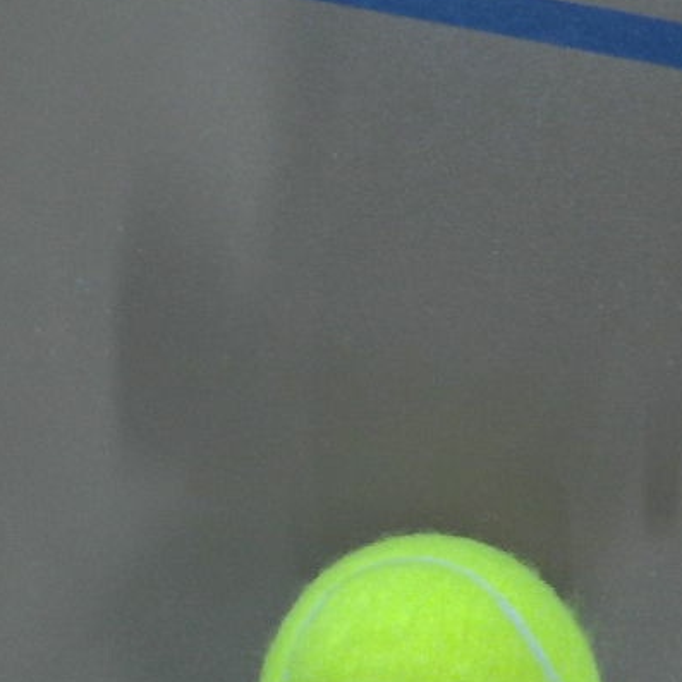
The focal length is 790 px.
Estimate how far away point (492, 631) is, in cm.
14.2
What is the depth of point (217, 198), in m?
0.19
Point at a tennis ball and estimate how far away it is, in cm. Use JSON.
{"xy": [423, 617], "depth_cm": 14.3}
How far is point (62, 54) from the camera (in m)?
0.18
